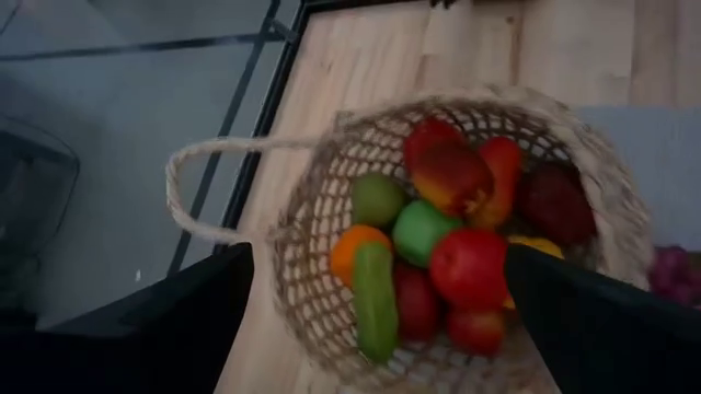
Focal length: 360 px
direction to move the fruit @ (362, 234) to reach the red apple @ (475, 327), left or right: right
Carrying the basket @ (324, 315) to the red apple means a horizontal move to the right in the frame.
camera-frame move from the red apple @ (475, 327) to the produce @ (374, 300): 0.10 m left, 0.03 m up and 0.01 m forward
